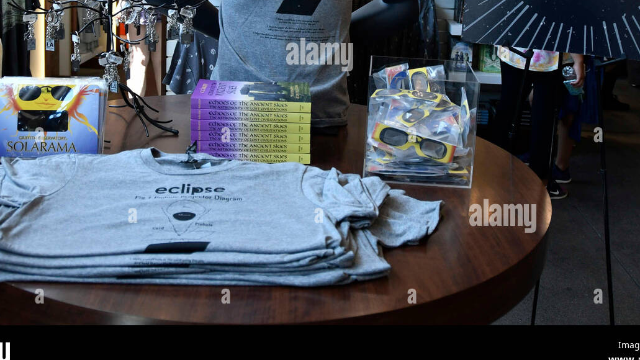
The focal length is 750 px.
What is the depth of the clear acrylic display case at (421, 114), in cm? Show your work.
Opposite edges: (421, 61), (421, 183)
Physical size ≈ 23.9 cm
Apparent size = 183 − 61 = 122 px
Distance = focal length × physical size / apparent size = 750 × 23.9 / 122 = 146.9 cm
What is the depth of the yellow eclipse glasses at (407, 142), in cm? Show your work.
Opposite edges: (373, 131), (453, 155)
Physical size ≈ 16.3 cm
Apparent size = √((453 − 373)² + (155 − 131)²) = 84 px
Distance = focal length × physical size / apparent size = 750 × 16.3 / 84 = 145.5 cm
